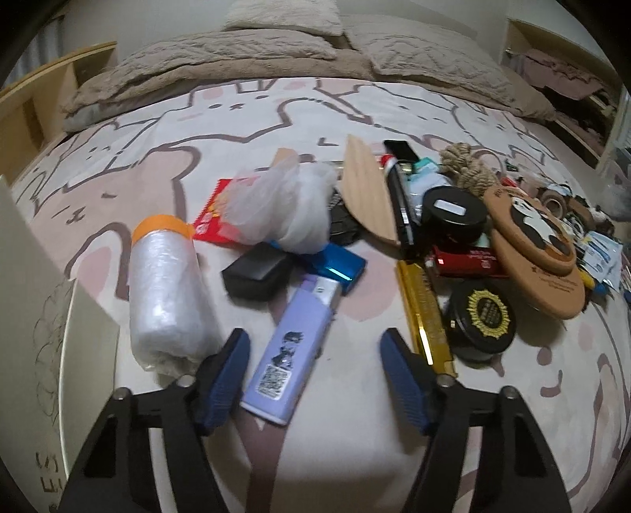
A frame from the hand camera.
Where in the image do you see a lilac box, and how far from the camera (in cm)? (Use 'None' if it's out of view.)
(290, 349), 10.6 cm
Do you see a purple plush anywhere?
no
